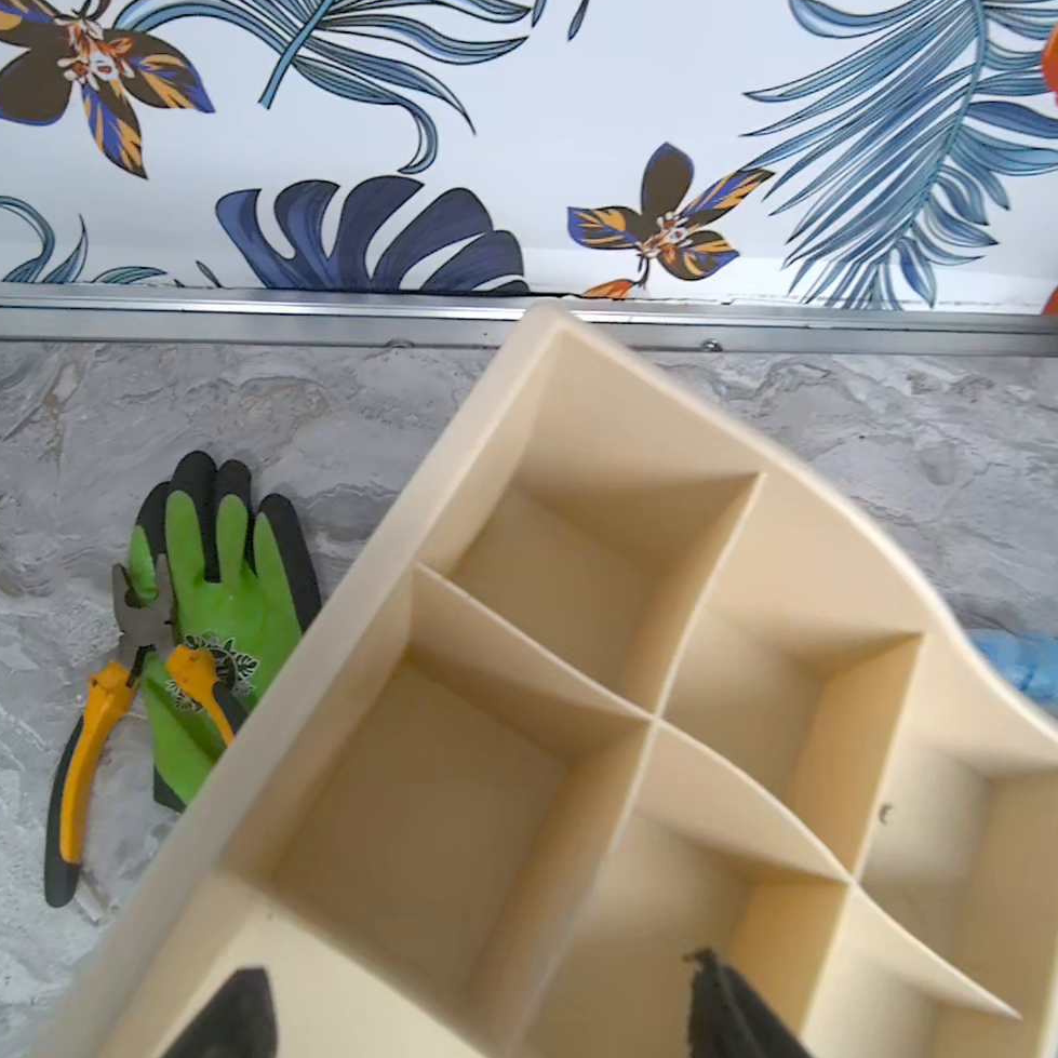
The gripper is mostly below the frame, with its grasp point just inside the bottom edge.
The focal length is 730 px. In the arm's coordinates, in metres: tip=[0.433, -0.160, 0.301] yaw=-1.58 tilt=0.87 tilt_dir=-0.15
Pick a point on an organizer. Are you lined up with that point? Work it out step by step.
Organizer: pixel (638, 724)
Where the gripper would land, going straight down: (395, 945)
Offset right in the picture ≈ 0.028 m
Offset up in the picture ≈ 0.039 m
Picture right, in the arm's axes = (cos(yaw), sin(yaw)) = (cos(-1.58), sin(-1.58)) = (-0.009, -1.000)
Picture up, in the arm's axes = (-sin(yaw), cos(yaw)) = (1.000, -0.009)
Move = offset right × picture right + offset up × picture up = 0.028 × (-0.009, -1.000) + 0.039 × (1.000, -0.009) = (0.039, -0.028) m
Goal = tip + move = (0.433, -0.160) + (0.039, -0.028) = (0.472, -0.188) m
Distance to move = √(0.039² + (-0.028)²) = 0.048 m
Lined up (within 0.02 m)? 0.048 ≥ 0.02, so no
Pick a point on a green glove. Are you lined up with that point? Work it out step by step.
Green glove: pixel (241, 575)
Where the gripper would land, going straight down: (395, 945)
Offset right in the picture ≈ -0.091 m
Offset up in the picture ≈ 0.172 m
Picture right, in the arm's axes = (cos(yaw), sin(yaw)) = (cos(-1.58), sin(-1.58)) = (-0.009, -1.000)
Picture up, in the arm's axes = (-sin(yaw), cos(yaw)) = (1.000, -0.009)
Move = offset right × picture right + offset up × picture up = -0.091 × (-0.009, -1.000) + 0.172 × (1.000, -0.009) = (0.173, 0.089) m
Goal = tip + move = (0.433, -0.160) + (0.173, 0.089) = (0.606, -0.071) m
Distance to move = √(0.173² + 0.089²) = 0.195 m
Lined up (within 0.02 m)? 0.195 ≥ 0.02, so no
